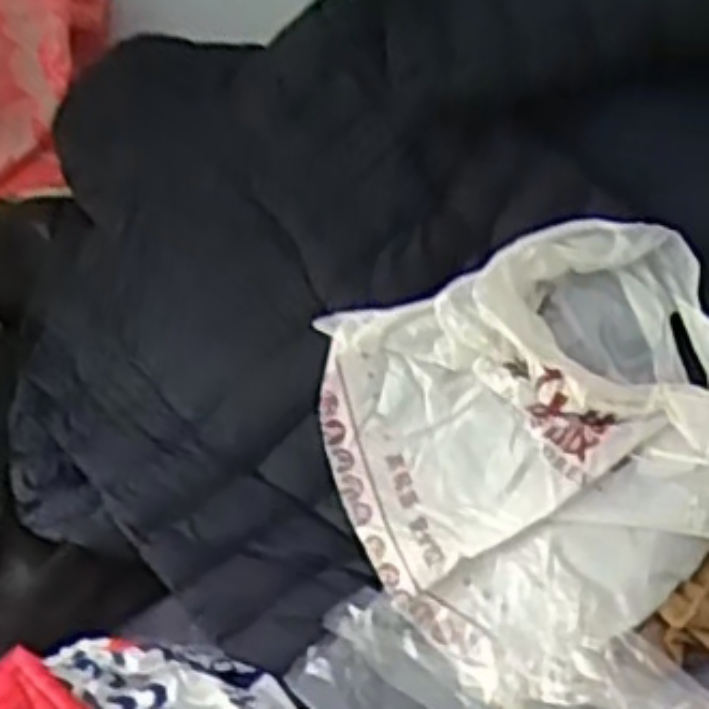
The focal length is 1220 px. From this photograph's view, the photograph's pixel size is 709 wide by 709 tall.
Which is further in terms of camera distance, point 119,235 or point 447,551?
point 119,235

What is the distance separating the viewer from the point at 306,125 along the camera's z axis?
112.3cm

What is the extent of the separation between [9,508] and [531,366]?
496 millimetres

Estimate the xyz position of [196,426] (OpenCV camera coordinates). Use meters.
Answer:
(-0.142, 0.066, 1.129)

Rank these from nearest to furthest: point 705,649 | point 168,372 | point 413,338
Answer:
point 705,649 < point 413,338 < point 168,372

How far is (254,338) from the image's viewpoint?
44.82 inches

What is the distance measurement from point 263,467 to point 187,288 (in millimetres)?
203

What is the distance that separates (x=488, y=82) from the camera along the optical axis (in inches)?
46.07

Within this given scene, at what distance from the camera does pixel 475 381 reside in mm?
1023

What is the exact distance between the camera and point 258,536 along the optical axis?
1066 mm

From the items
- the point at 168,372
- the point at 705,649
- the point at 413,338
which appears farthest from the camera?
the point at 168,372

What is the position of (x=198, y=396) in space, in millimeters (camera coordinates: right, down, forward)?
(-141, 39, 1141)

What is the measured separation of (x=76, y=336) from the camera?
123.6cm

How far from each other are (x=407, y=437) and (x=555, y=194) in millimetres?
248

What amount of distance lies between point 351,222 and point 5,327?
386 mm

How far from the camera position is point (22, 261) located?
1.364 m

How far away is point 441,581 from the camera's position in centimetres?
96.7

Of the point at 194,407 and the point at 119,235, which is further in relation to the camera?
the point at 119,235

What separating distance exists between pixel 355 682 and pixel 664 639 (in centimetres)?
24.2

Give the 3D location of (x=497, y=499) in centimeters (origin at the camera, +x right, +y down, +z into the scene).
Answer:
(11.6, 11.8, 98.1)

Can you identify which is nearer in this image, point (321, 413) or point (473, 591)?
point (473, 591)

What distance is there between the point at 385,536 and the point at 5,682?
1.009ft

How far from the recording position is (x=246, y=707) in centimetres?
94.0
